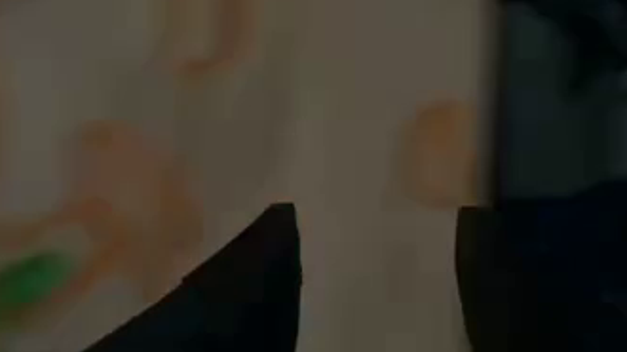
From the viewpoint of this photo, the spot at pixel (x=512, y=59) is 43.6 centimetres away.
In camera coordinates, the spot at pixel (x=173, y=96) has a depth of 27.7 centimetres.
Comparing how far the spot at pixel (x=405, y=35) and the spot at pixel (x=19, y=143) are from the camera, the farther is the spot at pixel (x=405, y=35).
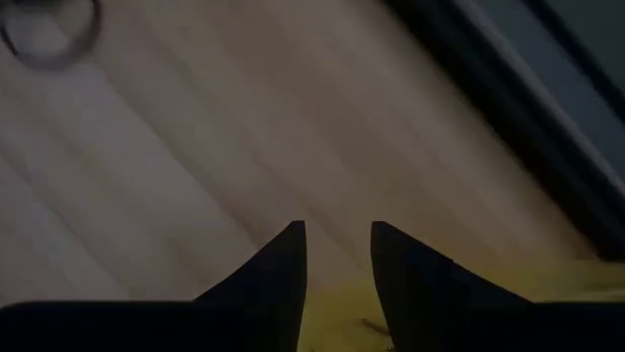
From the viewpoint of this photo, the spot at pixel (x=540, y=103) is 16.3 centimetres away.
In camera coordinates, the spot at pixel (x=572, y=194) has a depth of 17.3 centimetres.
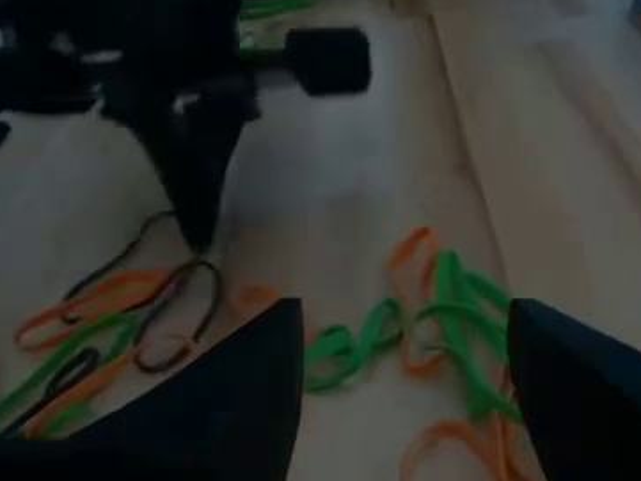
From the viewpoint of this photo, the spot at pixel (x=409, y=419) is 22.2 centimetres away.
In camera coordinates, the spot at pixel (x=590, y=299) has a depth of 24.3 centimetres.
